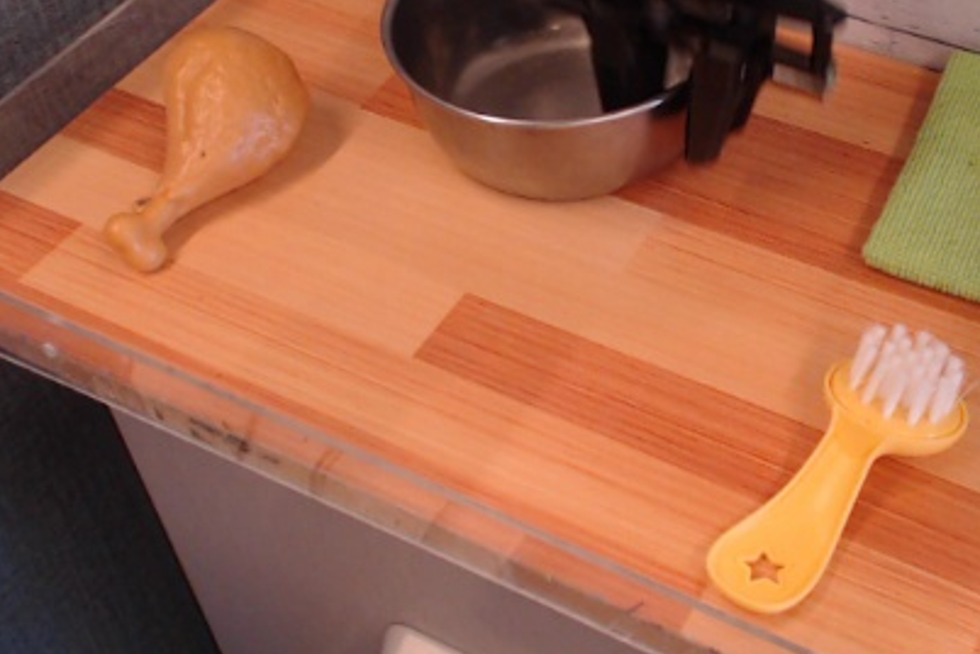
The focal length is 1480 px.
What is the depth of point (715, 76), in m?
0.456
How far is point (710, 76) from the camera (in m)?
0.457
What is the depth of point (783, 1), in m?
0.440
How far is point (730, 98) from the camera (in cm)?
45.8
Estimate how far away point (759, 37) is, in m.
0.450
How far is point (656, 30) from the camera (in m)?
0.469
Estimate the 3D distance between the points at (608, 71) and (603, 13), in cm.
2.2
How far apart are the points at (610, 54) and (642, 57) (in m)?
0.018
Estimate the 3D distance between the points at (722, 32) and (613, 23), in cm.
3.5
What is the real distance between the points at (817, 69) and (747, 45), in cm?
2.3
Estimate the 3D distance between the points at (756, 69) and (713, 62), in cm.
1.5
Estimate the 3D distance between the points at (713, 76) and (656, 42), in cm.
4.4
